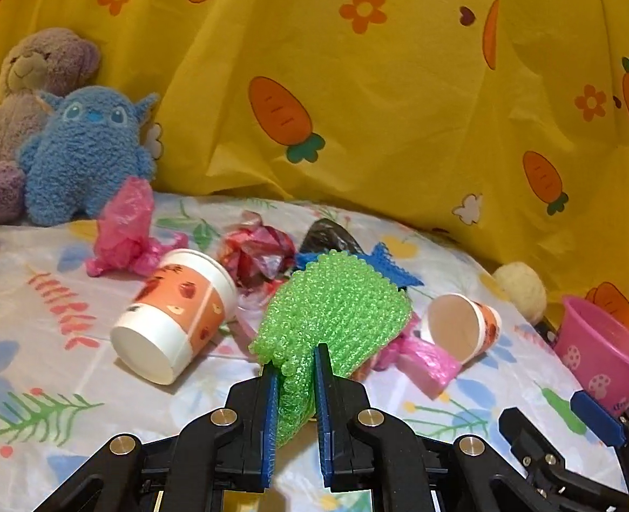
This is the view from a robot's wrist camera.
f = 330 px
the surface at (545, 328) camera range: 23.7 inches
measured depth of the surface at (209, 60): 14.1 inches
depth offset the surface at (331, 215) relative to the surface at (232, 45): 7.1 inches
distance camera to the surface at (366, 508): 6.1 inches
